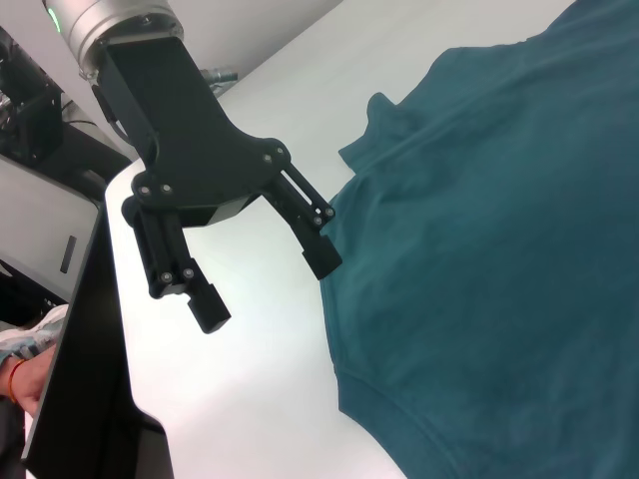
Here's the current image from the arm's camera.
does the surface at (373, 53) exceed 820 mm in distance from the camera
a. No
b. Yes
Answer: a. No
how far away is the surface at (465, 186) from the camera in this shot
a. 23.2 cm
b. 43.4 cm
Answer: b. 43.4 cm
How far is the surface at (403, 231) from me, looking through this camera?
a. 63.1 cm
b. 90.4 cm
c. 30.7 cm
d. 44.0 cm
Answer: d. 44.0 cm
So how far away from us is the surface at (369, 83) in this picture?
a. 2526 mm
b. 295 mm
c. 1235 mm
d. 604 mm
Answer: d. 604 mm
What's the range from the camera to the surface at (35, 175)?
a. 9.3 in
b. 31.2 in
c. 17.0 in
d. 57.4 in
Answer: d. 57.4 in
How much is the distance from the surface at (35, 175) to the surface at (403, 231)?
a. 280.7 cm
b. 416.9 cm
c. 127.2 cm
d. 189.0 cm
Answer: c. 127.2 cm
